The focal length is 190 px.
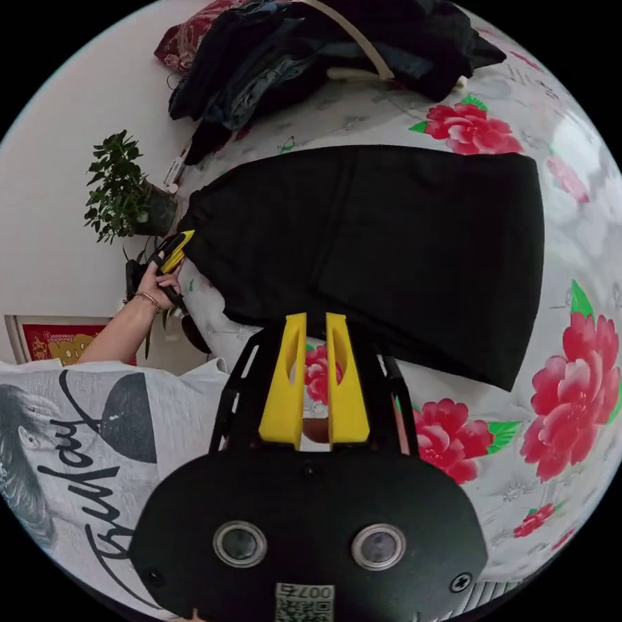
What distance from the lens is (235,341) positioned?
335 millimetres

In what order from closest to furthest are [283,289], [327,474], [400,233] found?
1. [327,474]
2. [400,233]
3. [283,289]

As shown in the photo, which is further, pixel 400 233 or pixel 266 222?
pixel 266 222

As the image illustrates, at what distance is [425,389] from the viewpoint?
0.558ft

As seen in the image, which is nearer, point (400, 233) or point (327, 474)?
point (327, 474)

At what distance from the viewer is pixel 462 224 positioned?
0.527ft

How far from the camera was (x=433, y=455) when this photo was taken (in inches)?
5.89

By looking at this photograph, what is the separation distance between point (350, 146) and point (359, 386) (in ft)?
1.089

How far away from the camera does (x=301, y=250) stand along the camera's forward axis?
27.3cm

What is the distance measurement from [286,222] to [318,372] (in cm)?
22.9

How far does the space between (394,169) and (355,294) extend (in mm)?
179

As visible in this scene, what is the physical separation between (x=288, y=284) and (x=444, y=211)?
0.223m

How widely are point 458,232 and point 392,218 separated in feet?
0.256

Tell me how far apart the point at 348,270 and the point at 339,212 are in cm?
8.6

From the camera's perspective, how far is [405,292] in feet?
0.632

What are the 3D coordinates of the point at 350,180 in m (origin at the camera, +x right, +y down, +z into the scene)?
(0.057, -0.183, 0.238)

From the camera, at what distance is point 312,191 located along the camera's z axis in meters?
0.270

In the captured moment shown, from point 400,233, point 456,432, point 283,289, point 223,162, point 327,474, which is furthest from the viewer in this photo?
point 223,162

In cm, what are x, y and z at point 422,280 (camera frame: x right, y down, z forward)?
(11.6, -3.3, 18.4)

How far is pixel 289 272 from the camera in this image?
27.9 cm

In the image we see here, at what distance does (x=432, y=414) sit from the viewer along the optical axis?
0.161 metres

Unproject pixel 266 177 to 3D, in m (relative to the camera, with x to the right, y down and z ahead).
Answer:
(-0.083, -0.256, 0.318)
